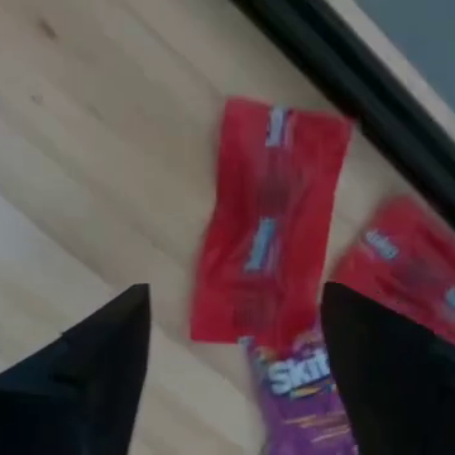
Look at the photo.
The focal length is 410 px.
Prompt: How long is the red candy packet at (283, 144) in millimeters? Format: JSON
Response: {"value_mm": 105}

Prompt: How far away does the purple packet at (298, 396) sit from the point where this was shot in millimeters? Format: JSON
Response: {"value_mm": 196}

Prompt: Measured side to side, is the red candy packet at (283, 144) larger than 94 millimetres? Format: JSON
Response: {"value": false}

